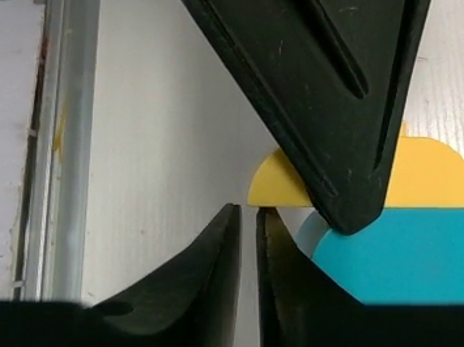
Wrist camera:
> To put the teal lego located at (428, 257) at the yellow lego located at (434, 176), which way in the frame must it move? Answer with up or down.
Up
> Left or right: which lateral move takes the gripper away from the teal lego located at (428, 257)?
Left
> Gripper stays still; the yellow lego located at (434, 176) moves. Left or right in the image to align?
Left
